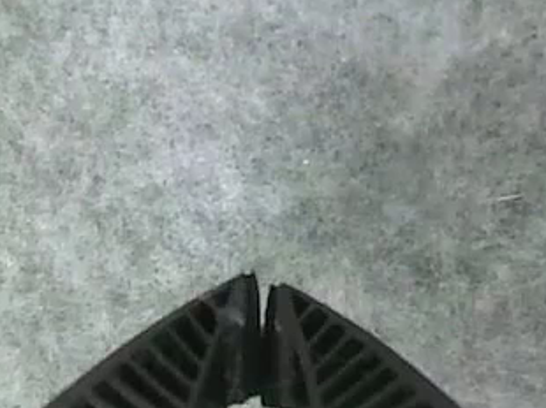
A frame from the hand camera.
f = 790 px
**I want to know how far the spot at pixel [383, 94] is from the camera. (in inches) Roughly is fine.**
6

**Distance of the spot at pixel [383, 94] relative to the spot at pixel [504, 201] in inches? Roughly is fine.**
1

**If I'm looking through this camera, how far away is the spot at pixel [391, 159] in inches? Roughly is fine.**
6

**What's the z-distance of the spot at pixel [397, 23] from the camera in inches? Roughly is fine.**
6

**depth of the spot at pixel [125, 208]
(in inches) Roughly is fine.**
6

